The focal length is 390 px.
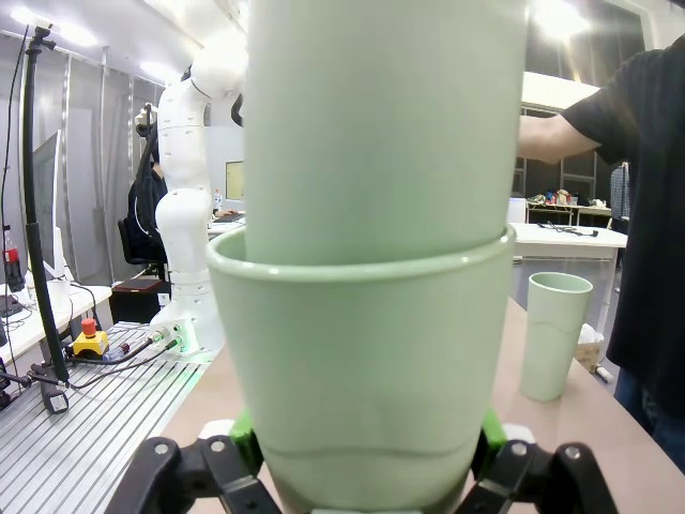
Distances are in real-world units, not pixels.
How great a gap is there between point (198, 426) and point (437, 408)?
424 mm

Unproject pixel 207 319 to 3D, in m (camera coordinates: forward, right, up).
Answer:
(0.907, -0.339, -0.129)

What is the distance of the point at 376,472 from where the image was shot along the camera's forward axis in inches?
3.30

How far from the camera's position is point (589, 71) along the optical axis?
452.3 centimetres

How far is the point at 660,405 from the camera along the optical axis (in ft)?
1.470

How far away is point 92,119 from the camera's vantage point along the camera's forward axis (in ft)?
11.120

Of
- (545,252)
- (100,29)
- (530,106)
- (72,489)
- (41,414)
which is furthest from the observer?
(530,106)

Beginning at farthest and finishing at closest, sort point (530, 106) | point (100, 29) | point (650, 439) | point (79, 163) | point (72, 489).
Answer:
point (530, 106) > point (79, 163) > point (100, 29) > point (72, 489) > point (650, 439)

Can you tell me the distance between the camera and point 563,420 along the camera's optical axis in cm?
40.4

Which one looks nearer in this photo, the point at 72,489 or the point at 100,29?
the point at 72,489

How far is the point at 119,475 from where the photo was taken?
473mm

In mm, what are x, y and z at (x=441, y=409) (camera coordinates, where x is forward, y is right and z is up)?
(79, 22, -32)

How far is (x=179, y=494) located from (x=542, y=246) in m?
2.001

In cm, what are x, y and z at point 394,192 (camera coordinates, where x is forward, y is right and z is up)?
(6.4, 0.9, 1.3)

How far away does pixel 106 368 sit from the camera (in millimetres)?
787

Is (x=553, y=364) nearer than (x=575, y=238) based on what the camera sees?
Yes

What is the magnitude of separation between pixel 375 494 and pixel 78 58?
181.20 inches

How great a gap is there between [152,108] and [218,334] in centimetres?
198.2

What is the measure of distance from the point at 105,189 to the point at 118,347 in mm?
3831

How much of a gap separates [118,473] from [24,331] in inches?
20.74

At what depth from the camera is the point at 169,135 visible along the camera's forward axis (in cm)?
73.0

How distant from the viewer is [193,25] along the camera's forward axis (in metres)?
3.049

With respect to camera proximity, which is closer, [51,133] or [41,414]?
[41,414]
